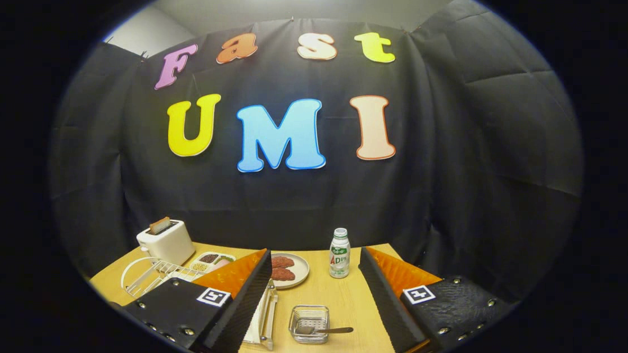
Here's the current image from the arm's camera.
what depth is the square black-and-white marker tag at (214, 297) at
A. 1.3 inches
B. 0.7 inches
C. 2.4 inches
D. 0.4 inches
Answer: C. 2.4 inches
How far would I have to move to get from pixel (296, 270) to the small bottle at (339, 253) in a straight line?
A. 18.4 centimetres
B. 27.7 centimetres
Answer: A. 18.4 centimetres
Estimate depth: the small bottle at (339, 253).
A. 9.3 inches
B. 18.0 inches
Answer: B. 18.0 inches
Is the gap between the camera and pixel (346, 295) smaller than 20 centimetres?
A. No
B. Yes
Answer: A. No
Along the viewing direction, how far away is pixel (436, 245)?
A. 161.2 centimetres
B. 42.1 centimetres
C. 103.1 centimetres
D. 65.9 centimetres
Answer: D. 65.9 centimetres
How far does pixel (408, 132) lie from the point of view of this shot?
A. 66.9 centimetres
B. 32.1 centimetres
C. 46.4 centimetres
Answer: A. 66.9 centimetres
